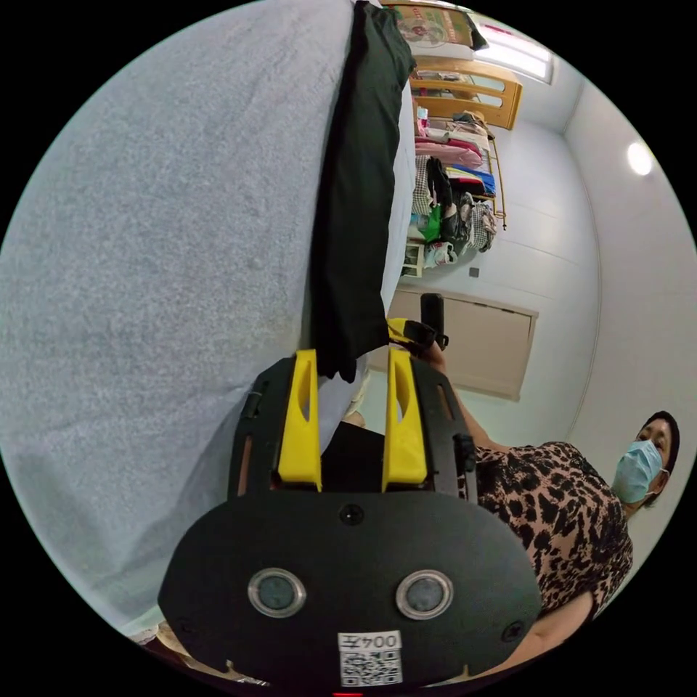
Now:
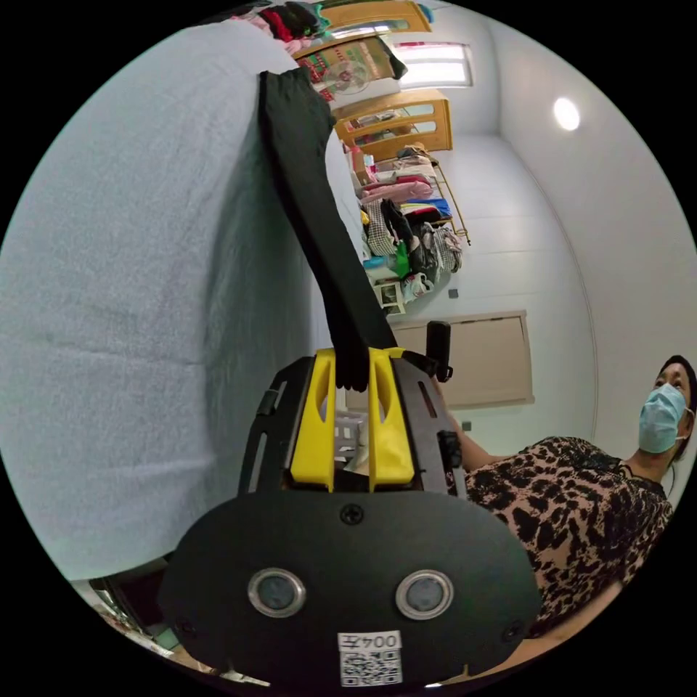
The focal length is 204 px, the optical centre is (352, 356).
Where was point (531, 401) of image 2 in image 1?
[516, 398]
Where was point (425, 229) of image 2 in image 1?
[466, 199]
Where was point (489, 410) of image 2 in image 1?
[476, 394]
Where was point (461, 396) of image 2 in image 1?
[453, 373]
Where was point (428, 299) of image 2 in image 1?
[447, 270]
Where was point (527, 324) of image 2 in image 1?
[535, 326]
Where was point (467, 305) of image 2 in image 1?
[484, 288]
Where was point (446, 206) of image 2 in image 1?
[492, 183]
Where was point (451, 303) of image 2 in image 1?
[469, 281]
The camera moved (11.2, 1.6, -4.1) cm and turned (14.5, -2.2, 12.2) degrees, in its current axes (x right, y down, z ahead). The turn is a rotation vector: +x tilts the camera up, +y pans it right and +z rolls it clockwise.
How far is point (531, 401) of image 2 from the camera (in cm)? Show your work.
In image 1: (516, 398)
Lens distortion: too large to triangulate
Estimated depth ≈ 207.2 cm
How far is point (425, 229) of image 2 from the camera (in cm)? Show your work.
In image 1: (466, 199)
Lens distortion: too large to triangulate
Estimated depth ≈ 213.2 cm
